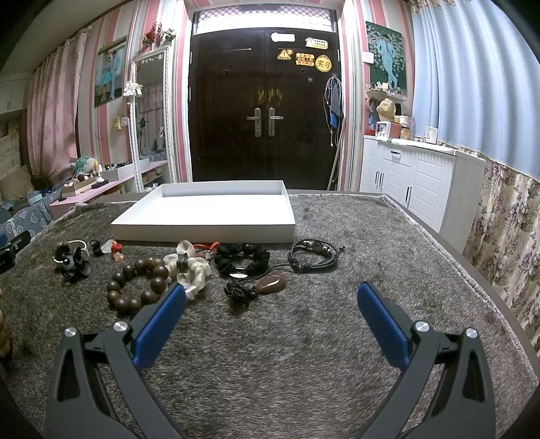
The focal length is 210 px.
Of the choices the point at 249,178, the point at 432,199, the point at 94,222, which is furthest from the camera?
the point at 249,178

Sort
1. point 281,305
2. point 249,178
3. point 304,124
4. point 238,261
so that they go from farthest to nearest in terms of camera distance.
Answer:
point 249,178, point 304,124, point 238,261, point 281,305

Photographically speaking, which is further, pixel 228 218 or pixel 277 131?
pixel 277 131

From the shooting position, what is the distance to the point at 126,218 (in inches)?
13.58

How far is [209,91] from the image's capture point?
1596mm

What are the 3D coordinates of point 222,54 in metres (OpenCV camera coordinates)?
(-0.450, -1.564, 1.438)

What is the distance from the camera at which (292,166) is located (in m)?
1.916

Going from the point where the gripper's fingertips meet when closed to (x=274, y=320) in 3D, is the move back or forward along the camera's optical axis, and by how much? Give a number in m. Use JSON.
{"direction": "forward", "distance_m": 0.058}

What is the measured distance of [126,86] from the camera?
1.168m

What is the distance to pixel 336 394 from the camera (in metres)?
0.112

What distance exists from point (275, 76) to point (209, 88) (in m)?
0.620

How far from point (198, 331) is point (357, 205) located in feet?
1.404

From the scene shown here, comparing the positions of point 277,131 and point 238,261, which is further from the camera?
point 277,131

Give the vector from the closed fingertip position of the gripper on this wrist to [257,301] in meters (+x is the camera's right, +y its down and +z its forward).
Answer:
(-0.015, 0.048, 0.081)

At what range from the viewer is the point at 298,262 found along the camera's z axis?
265 mm

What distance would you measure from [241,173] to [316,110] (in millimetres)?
924

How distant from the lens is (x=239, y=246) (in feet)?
0.912

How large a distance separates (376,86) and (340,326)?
1.816 m

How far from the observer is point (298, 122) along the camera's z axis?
1.737 metres

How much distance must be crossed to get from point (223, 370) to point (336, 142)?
2001 millimetres

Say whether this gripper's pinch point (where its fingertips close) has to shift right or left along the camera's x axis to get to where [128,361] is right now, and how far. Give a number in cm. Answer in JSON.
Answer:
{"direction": "left", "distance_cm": 4.7}

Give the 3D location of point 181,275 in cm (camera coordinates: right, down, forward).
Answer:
(-11.1, 6.7, 23.6)

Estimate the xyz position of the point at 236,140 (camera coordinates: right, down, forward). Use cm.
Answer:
(-31.2, -75.5, 180.7)

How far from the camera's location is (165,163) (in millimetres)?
2201

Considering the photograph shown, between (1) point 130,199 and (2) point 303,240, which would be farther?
(1) point 130,199

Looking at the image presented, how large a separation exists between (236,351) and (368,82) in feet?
6.238

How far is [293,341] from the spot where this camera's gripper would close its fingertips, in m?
0.080
